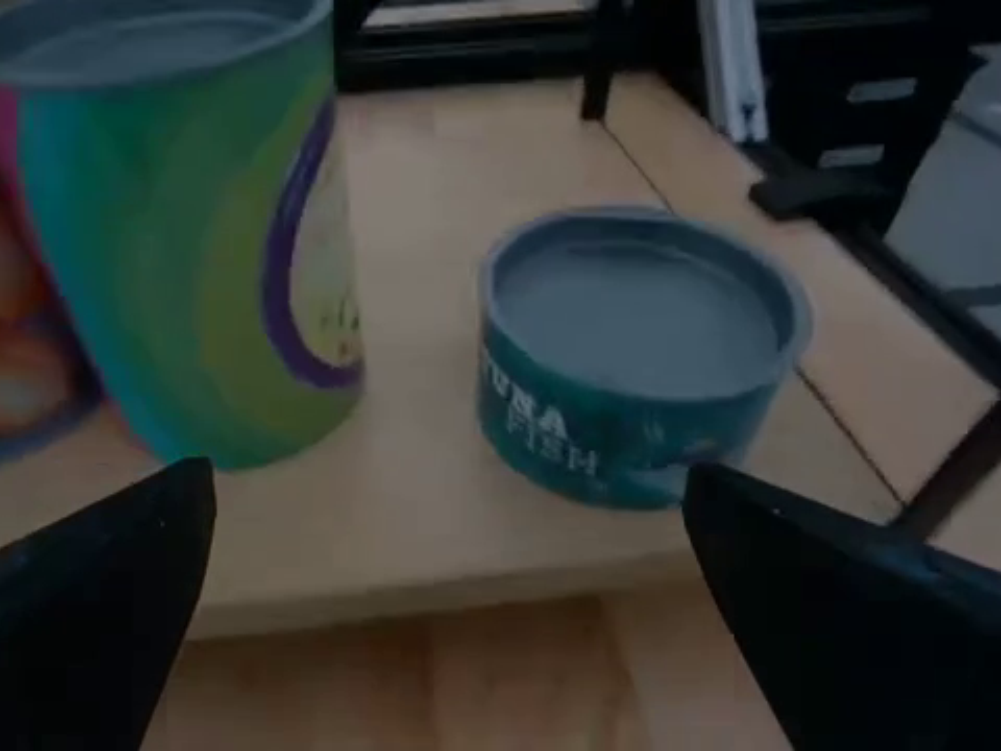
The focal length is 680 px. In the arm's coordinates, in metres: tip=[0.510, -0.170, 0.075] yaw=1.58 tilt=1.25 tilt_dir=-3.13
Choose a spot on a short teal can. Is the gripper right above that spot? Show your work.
Short teal can: at (639, 357)
Spot straight below the gripper: (456, 713)
Gap right in the picture ≈ 0.036 m
Gap up in the picture ≈ 0.033 m
Picture right, in the arm's axes = (cos(yaw), sin(yaw)) = (cos(1.58), sin(1.58)) = (-0.009, 1.000)
Picture up, in the arm's axes = (-sin(yaw), cos(yaw)) = (-1.000, -0.009)
Move = gap right × picture right + gap up × picture up = 0.036 × (-0.009, 1.000) + 0.033 × (-1.000, -0.009) = (-0.033, 0.036) m
New position = tip + move = (0.510, -0.170) + (-0.033, 0.036) = (0.477, -0.134) m
Length of the move = √((-0.033)² + 0.036²) = 0.049 m
Lined up (within 0.02 m)? 0.049 ≥ 0.02, so no
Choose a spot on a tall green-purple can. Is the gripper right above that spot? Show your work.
Tall green-purple can: at (184, 209)
Spot straight below the gripper: (456, 713)
Gap right in the picture ≈ -0.044 m
Gap up in the picture ≈ 0.027 m
Picture right, in the arm's axes = (cos(yaw), sin(yaw)) = (cos(1.58), sin(1.58)) = (-0.009, 1.000)
Picture up, in the arm's axes = (-sin(yaw), cos(yaw)) = (-1.000, -0.009)
Move = gap right × picture right + gap up × picture up = -0.044 × (-0.009, 1.000) + 0.027 × (-1.000, -0.009) = (-0.027, -0.044) m
New position = tip + move = (0.510, -0.170) + (-0.027, -0.044) = (0.483, -0.214) m
Length of the move = √((-0.027)² + (-0.044)²) = 0.052 m
Lined up (within 0.02 m)? 0.052 ≥ 0.02, so no
